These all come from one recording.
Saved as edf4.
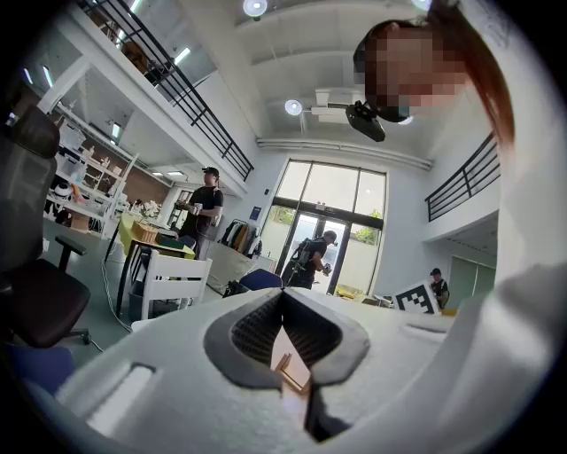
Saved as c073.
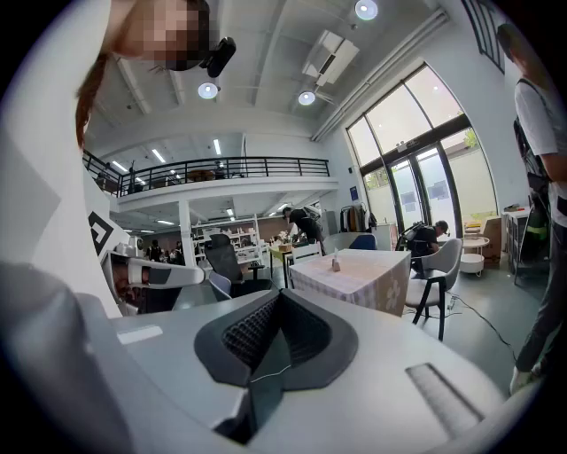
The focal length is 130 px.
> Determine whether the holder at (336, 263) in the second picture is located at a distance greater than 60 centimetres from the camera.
yes
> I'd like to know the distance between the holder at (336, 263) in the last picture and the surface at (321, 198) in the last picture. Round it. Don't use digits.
five hundred fifty-seven centimetres
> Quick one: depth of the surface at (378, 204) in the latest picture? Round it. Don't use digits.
three hundred seventy centimetres
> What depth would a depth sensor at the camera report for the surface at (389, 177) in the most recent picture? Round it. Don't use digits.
three hundred sixteen centimetres
